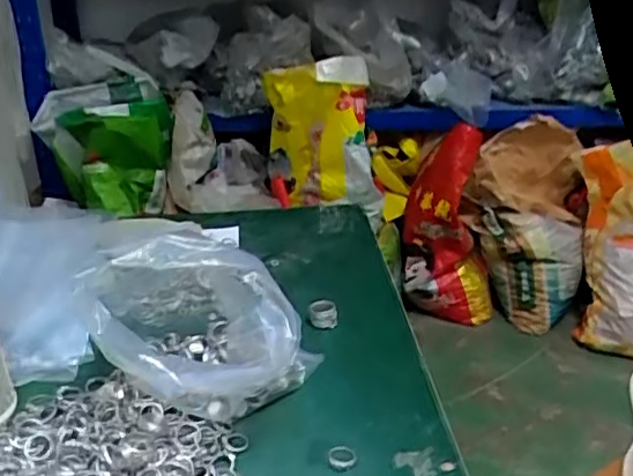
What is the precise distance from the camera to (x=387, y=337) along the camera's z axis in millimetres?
659

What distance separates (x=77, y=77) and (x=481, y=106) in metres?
1.126

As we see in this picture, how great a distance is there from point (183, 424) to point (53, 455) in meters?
0.101

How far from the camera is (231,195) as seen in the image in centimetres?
187.6

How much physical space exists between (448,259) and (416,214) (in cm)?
16.1

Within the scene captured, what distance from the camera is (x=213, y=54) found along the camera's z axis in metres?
1.834

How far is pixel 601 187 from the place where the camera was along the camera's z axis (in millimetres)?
1823

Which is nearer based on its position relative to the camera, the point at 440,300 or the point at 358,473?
the point at 358,473

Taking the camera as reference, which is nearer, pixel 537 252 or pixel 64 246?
pixel 64 246

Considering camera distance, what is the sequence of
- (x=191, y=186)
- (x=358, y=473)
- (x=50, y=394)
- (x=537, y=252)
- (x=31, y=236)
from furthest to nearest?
(x=537, y=252), (x=191, y=186), (x=31, y=236), (x=50, y=394), (x=358, y=473)

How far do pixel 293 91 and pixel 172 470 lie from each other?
4.190ft

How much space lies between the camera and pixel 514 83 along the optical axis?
188.1 cm

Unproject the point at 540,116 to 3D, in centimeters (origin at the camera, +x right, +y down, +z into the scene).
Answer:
(60.8, -33.1, 177.0)

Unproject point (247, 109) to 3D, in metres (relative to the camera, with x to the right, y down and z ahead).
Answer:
(-0.194, -0.364, 1.840)

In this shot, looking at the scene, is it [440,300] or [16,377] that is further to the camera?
[440,300]

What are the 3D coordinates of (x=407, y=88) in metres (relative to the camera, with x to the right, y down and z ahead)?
(0.261, -0.431, 1.874)

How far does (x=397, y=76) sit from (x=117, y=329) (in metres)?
1.482

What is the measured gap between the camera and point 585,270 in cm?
185.1

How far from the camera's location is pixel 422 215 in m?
1.809

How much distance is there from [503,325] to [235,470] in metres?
1.581

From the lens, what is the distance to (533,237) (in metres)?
1.841

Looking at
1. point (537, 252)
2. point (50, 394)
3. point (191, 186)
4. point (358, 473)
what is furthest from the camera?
point (537, 252)

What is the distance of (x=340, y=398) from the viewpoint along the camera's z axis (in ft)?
1.933
